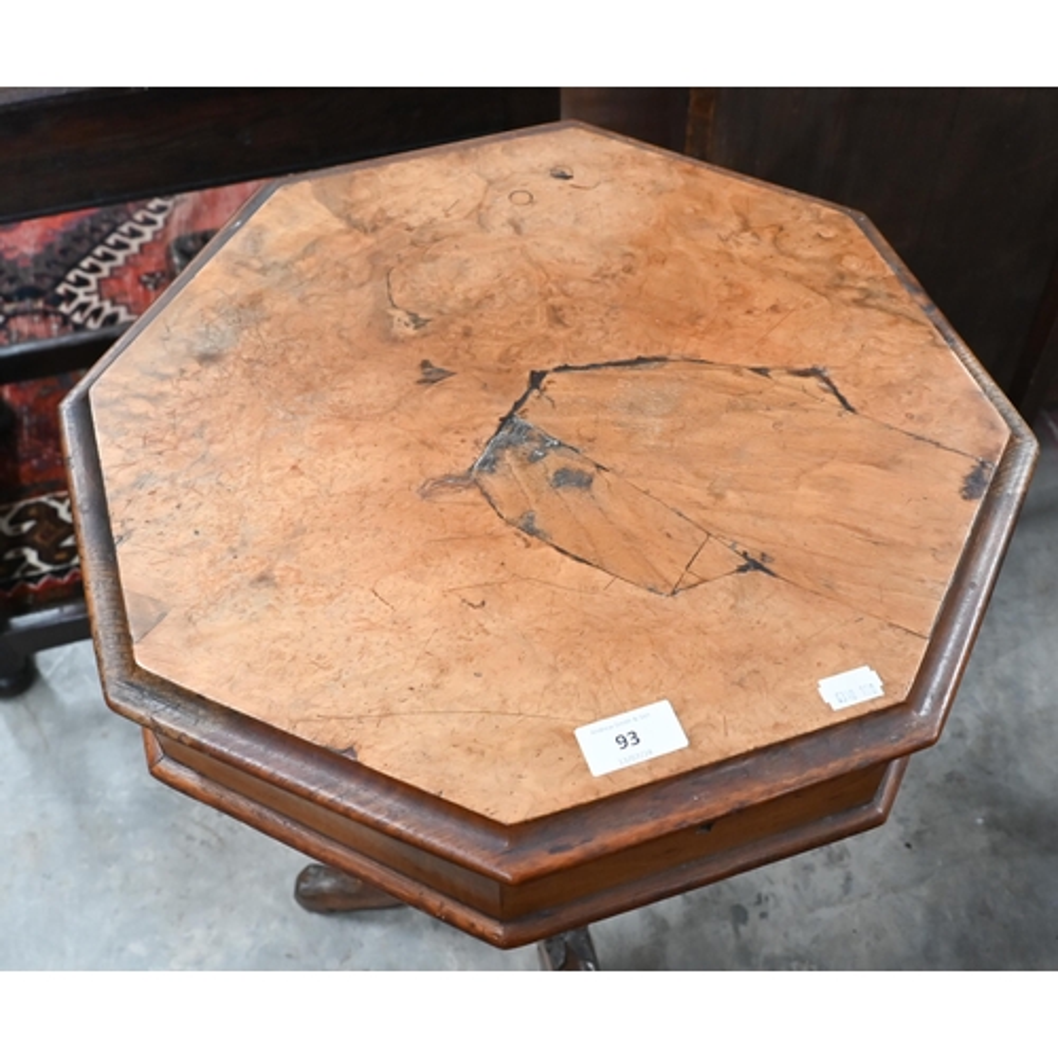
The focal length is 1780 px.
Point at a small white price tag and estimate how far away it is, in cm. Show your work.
Pixel: (631, 737)
Edges: (582, 752), (678, 724)
Size in pixels = √((678 − 582)² + (752 − 724)²) = 100 px
Physical size ≈ 4.3 cm
Distance = focal length × physical size ÷ size in pixels = 1780 × 4.3 ÷ 100 = 76.5 cm
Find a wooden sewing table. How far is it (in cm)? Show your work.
Pixel: (538, 523)
Edges: (81, 540), (1020, 498)
Size in pixels = √((1020 − 81)² + (540 − 498)²) = 940 px
Physical size ≈ 45.6 cm
Distance = focal length × physical size ÷ size in pixels = 1780 × 45.6 ÷ 940 = 86.3 cm
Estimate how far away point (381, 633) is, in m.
0.817
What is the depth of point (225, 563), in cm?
84.8
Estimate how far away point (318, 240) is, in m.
1.024
